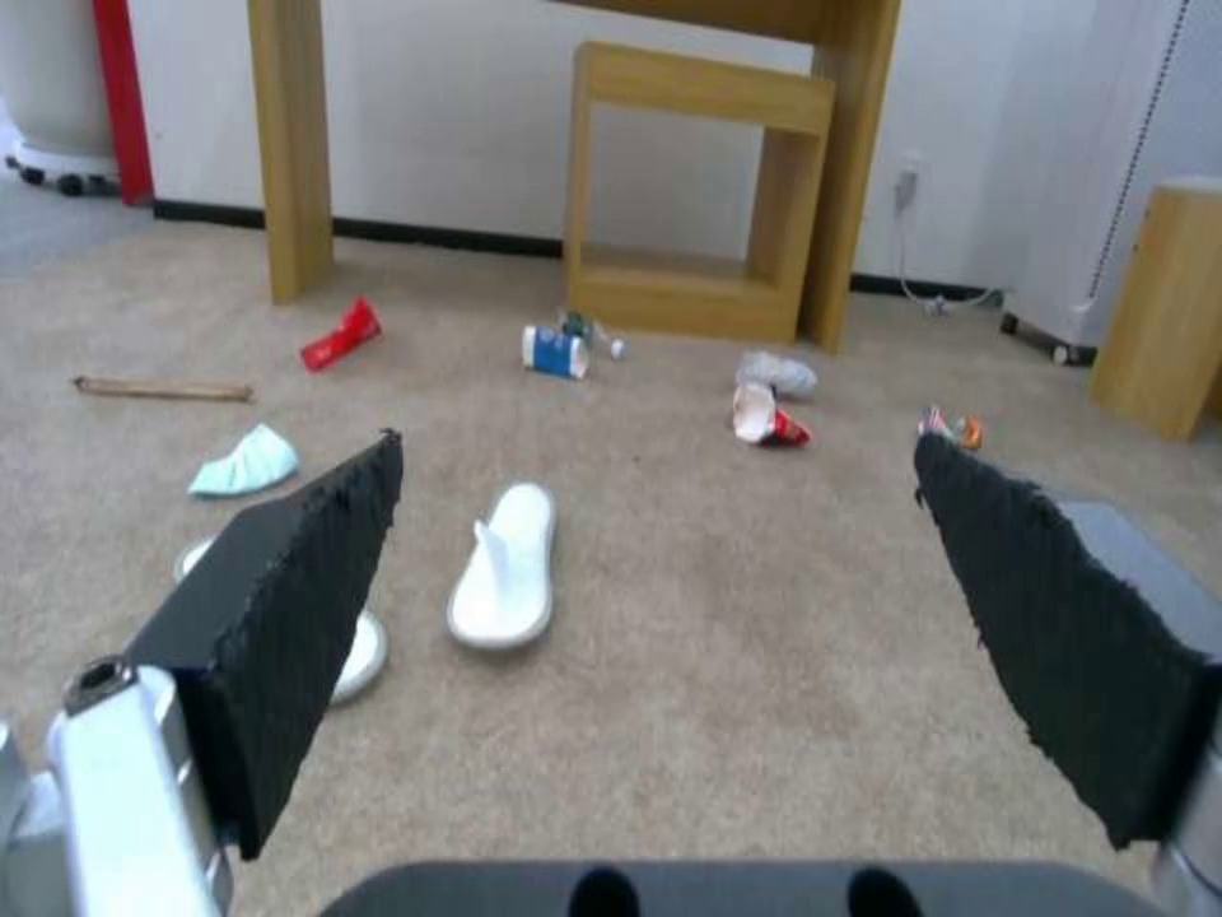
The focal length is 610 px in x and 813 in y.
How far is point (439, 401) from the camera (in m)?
1.054
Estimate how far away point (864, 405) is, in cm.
127.8
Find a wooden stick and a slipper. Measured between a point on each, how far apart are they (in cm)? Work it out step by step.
Wooden stick: pixel (87, 383), depth ~ 92.7 cm
Slipper: pixel (498, 609), depth ~ 61.7 cm
Difference across the image ~ 72.6 cm
Depth difference = 92.7 - 61.7 = 31.0 cm
Total distance = sqrt(difference across the image**2 + depth difference**2) = sqrt(72.6**2 + 31.0**2) = 78.9 cm
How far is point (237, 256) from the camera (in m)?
1.597
